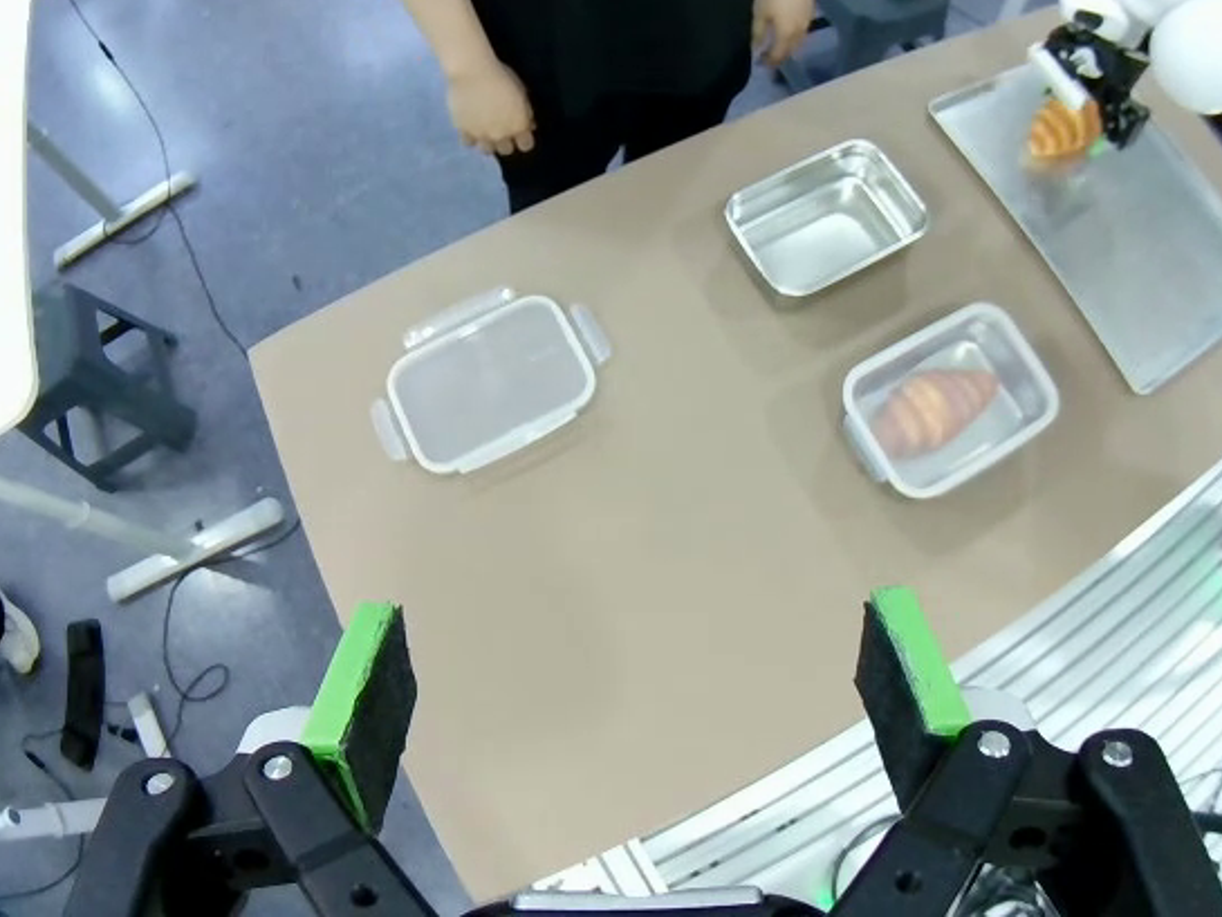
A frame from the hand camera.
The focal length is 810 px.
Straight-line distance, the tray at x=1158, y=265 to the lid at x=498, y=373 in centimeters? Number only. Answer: 74.2
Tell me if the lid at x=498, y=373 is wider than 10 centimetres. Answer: Yep.
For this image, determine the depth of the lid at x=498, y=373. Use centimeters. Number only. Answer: 76.9
